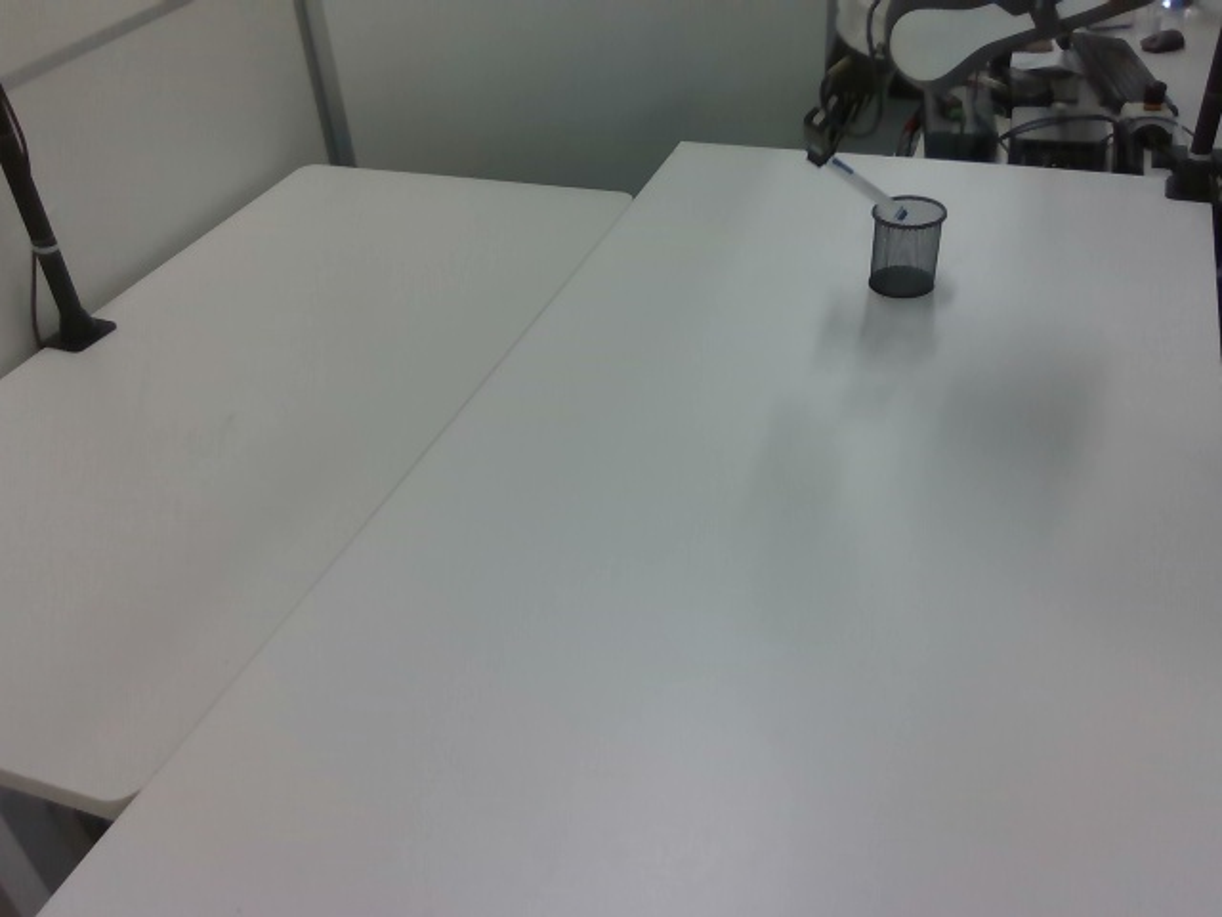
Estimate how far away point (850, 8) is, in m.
1.191
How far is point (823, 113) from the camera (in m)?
1.280
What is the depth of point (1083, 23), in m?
0.984
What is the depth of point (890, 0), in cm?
115.6
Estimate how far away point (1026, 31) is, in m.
1.010
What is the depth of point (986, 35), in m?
1.029
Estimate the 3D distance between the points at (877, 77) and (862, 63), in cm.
2.5
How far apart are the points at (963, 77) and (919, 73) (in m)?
0.040
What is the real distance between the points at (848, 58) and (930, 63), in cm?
18.5
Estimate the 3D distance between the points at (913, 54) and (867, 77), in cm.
17.4
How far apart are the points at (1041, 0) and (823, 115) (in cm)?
32.0
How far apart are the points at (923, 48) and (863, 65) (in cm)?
17.4
